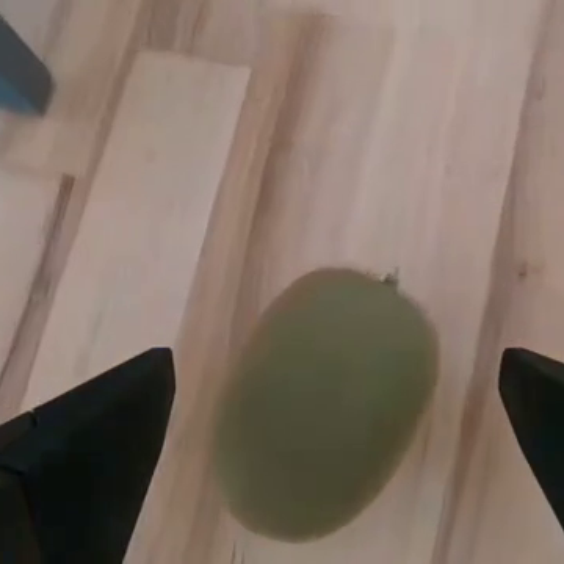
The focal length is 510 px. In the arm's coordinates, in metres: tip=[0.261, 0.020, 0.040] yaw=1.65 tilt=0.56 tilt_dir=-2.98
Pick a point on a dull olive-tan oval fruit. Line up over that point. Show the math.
Dull olive-tan oval fruit: at (342, 448)
Going straight down, the gripper lands at: (339, 378)
Gap right in the image ≈ 0.000 m
Gap up in the image ≈ -0.018 m
Image right, in the arm's axes = (cos(yaw), sin(yaw)) = (cos(1.65), sin(1.65)) = (-0.079, 0.997)
Image up, in the arm's axes = (-sin(yaw), cos(yaw)) = (-0.997, -0.079)
Move = gap right × image right + gap up × image up = 0.000 × (-0.079, 0.997) + (-0.018) × (-0.997, -0.079) = (0.018, 0.001) m
New position = tip + move = (0.261, 0.020) + (0.018, 0.001) = (0.279, 0.021) m
Length of the move = √(0.018² + 0.001²) = 0.018 m
Lined up already (within 0.02 m)? 0.018 < 0.02, so yes
